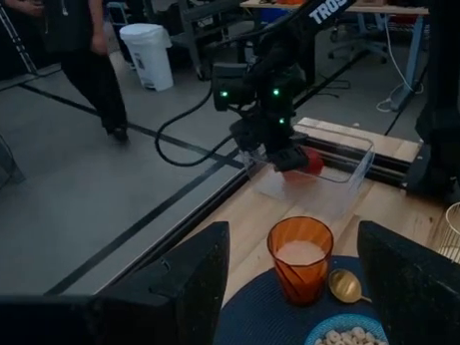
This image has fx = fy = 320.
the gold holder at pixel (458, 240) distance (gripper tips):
41.9cm
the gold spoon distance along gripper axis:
30.6cm
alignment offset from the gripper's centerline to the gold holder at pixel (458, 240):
24.8cm right, 17.1cm down
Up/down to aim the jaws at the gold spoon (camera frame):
down
